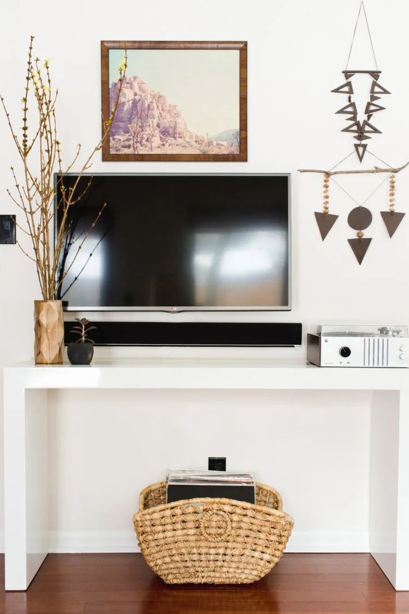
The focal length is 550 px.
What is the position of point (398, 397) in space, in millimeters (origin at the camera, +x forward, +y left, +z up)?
(2163, -763, -356)

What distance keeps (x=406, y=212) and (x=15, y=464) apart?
6.53ft

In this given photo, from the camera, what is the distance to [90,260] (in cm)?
241

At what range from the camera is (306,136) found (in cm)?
251

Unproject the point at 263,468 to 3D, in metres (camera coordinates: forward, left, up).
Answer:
(2.52, -0.27, -0.74)

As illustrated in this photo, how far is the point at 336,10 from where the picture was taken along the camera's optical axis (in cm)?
249

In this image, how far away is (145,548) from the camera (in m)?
2.13

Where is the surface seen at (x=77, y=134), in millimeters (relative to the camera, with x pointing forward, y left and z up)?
(2502, 574, 779)

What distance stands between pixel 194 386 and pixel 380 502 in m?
0.98

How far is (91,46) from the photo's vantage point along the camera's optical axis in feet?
8.17

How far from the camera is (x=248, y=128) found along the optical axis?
98.7 inches

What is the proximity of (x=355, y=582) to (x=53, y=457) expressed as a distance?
1.39m

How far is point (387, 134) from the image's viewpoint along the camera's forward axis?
2.51 metres

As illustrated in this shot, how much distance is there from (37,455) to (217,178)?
1.41m

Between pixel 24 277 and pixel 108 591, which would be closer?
pixel 108 591

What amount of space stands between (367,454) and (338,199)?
117 cm

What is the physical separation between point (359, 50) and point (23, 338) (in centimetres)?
201

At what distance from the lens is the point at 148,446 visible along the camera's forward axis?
2.52 meters

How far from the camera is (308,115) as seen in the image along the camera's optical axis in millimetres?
2513

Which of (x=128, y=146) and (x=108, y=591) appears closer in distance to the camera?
(x=108, y=591)

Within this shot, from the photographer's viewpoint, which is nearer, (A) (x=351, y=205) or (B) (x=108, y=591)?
(B) (x=108, y=591)
